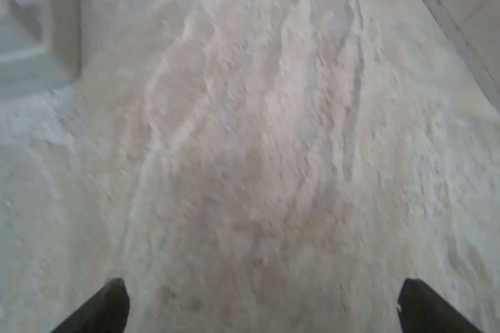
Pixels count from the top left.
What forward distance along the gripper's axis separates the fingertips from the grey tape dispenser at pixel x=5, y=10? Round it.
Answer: about 7 cm
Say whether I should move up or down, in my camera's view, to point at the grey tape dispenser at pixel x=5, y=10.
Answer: up
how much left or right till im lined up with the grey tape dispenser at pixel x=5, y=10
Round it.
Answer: left by 11 cm
